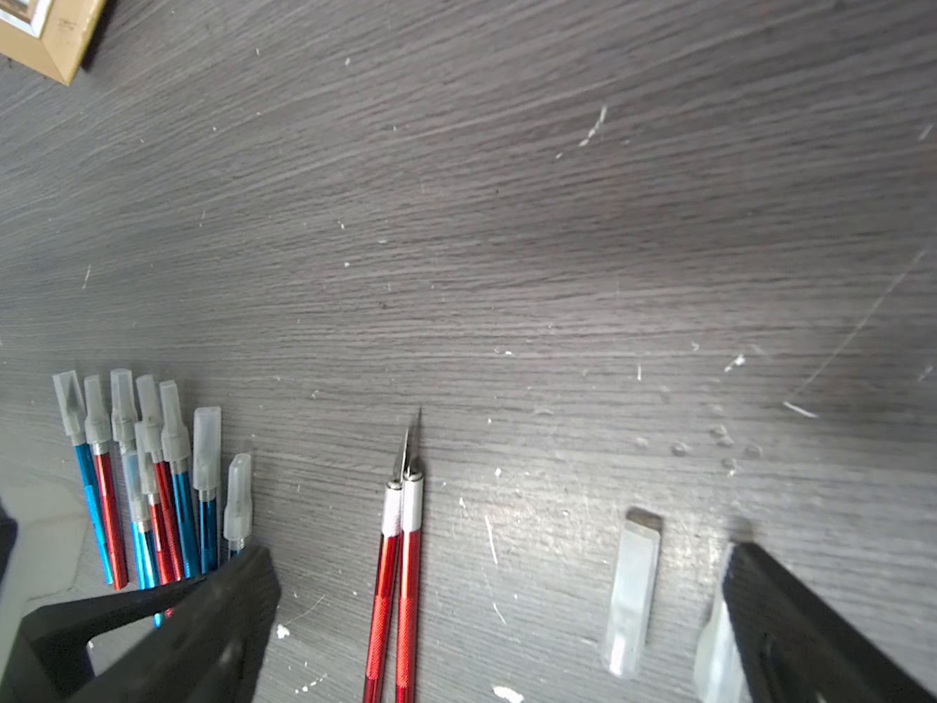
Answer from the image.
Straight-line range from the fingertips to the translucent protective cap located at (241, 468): 8.2 inches.
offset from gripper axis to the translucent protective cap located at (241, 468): 5.6 inches left; 3.8 inches down.
